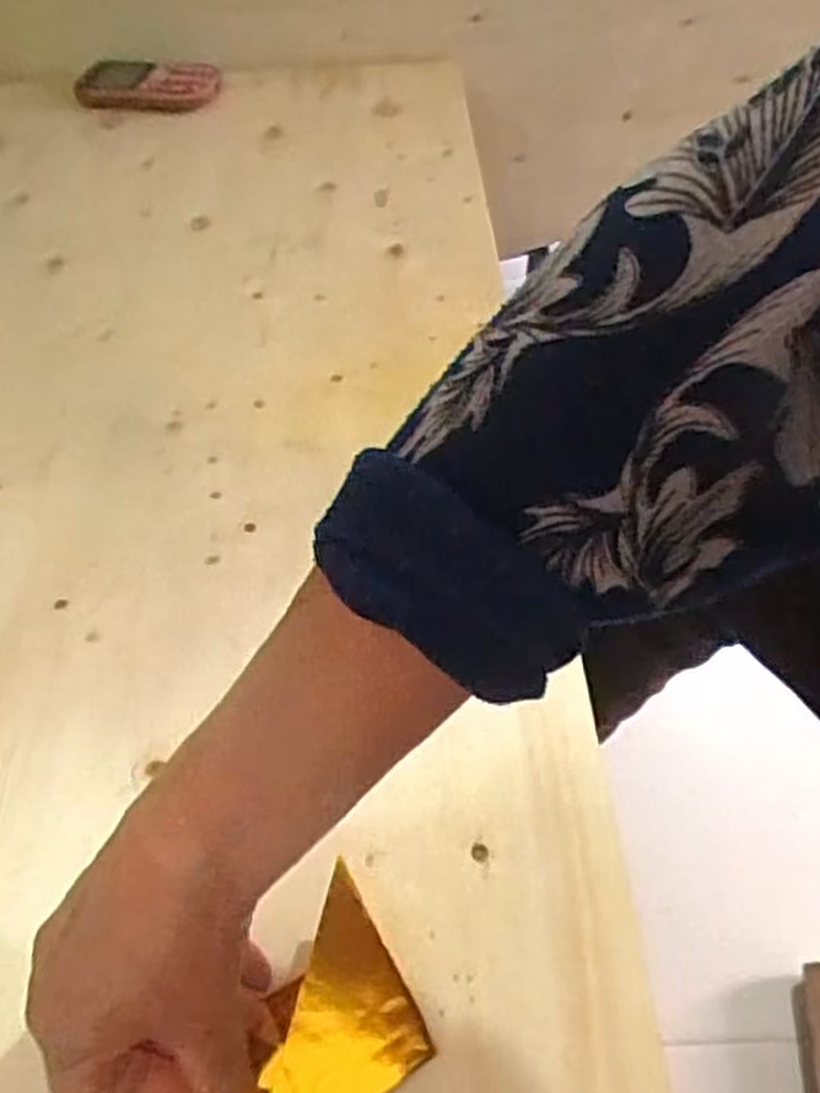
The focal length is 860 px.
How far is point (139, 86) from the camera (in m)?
0.802
